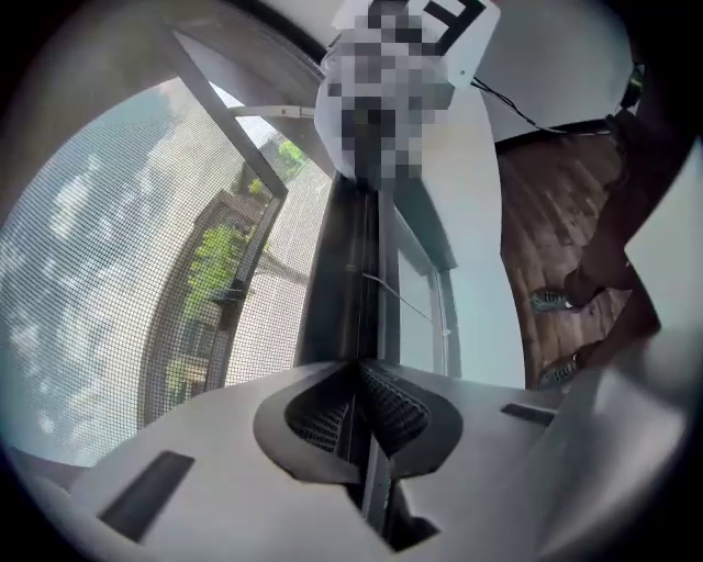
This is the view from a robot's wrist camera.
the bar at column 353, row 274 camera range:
5.0 inches
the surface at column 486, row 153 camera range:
13.0 inches
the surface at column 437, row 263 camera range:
33.9 inches
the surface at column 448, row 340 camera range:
31.8 inches
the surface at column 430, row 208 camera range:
21.9 inches
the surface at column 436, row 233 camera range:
26.1 inches
